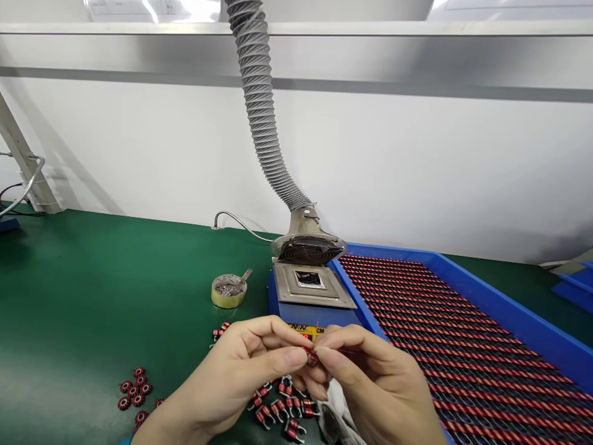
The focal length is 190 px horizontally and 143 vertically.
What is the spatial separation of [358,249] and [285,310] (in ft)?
1.473

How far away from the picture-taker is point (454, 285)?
2.389ft

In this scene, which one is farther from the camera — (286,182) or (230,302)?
(286,182)

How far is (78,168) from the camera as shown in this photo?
1.872 ft

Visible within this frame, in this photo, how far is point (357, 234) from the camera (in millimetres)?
884

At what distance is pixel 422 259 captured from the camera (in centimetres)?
81.7

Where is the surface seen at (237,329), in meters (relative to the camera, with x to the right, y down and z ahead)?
(-0.051, 0.125, 0.163)

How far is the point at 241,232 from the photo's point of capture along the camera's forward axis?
79.1 centimetres

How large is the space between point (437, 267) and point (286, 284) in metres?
0.579

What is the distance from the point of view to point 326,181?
2.439ft

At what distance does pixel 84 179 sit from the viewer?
0.608 meters

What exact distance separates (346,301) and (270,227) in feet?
1.571

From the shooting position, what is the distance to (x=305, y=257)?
1.644 ft

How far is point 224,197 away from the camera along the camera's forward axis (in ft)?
2.346

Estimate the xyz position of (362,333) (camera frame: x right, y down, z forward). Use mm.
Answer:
(46, 110, 169)

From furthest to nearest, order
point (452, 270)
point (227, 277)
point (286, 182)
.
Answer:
1. point (452, 270)
2. point (286, 182)
3. point (227, 277)

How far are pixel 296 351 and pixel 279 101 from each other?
2.371 ft

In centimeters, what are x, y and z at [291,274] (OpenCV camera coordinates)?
(-1.4, 15.4, 44.8)

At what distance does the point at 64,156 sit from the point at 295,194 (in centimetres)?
93.3

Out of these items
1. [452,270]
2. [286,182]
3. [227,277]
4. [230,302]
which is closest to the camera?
[230,302]

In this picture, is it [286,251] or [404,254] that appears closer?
[286,251]

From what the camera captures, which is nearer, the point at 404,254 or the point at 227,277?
the point at 227,277

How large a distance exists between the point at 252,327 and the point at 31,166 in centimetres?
105.2
